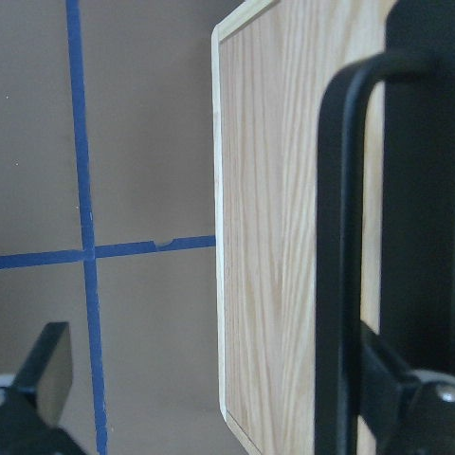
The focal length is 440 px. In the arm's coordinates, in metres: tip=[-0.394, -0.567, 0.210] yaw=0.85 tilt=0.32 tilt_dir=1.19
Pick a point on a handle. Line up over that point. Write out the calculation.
Handle: at (334, 284)
Spot straight below the gripper: (113, 249)
Error right in the picture ≈ 0.026 m
Error up in the picture ≈ 0.025 m, after correcting for the viewing angle (in raw pixels, the point is below the landing spot)
Picture right, in the arm's axes = (cos(yaw), sin(yaw)) = (cos(0.85), sin(0.85)) = (0.660, 0.751)
Picture up, in the arm's axes = (-sin(yaw), cos(yaw)) = (-0.751, 0.660)
Move = error right × picture right + error up × picture up = 0.026 × (0.660, 0.751) + 0.025 × (-0.751, 0.660) = (-0.002, 0.036) m
Target = tip + move = (-0.394, -0.567) + (-0.002, 0.036) = (-0.396, -0.531) m
Distance to move = √((-0.002)² + 0.036²) = 0.036 m
Lined up already (within 0.02 m)? 0.036 ≥ 0.02, so no
